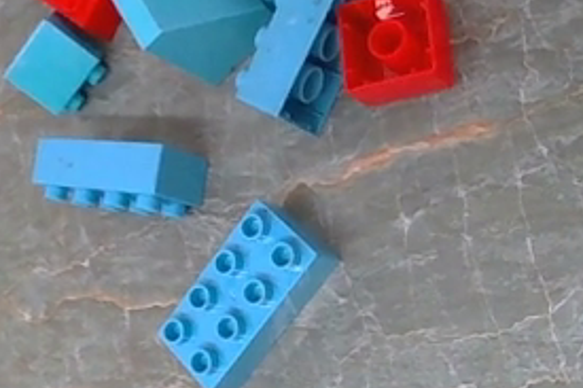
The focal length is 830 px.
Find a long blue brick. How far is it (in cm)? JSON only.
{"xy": [270, 268], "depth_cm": 28.5}
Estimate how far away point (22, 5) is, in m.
0.40
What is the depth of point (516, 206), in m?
0.26
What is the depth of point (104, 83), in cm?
36.5
